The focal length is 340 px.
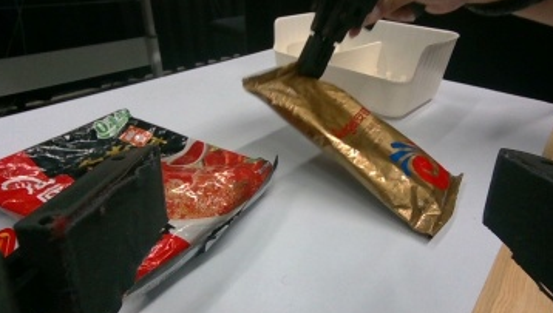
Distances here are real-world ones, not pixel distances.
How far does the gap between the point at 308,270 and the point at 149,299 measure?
0.098m

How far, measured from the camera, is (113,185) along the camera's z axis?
6.8 centimetres

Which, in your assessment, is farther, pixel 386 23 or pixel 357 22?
pixel 386 23

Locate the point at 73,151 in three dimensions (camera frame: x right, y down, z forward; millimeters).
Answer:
(-178, -4, 303)

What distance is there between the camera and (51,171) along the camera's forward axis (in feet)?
0.909

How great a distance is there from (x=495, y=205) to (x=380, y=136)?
20.3 cm

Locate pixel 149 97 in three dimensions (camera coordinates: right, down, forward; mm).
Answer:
(-175, -81, 469)

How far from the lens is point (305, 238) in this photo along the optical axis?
24.6cm

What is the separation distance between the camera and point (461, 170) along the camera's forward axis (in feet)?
1.054

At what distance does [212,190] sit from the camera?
0.766 ft

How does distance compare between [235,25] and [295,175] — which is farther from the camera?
[235,25]

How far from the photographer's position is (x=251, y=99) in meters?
0.467

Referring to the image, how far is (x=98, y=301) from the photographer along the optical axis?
6.3cm

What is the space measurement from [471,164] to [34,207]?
1.229 ft

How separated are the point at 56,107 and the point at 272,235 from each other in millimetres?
356

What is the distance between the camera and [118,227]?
0.068 meters

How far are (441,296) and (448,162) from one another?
169 millimetres

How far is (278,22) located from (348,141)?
0.968ft

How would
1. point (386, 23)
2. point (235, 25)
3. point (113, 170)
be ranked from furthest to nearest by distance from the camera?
1. point (235, 25)
2. point (386, 23)
3. point (113, 170)

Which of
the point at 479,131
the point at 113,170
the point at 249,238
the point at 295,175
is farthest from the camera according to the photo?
the point at 479,131

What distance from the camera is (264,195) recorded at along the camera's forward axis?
289 millimetres

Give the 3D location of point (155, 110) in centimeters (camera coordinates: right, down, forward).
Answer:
(-15.3, -5.9, 43.3)

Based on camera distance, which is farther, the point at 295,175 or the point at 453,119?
the point at 453,119
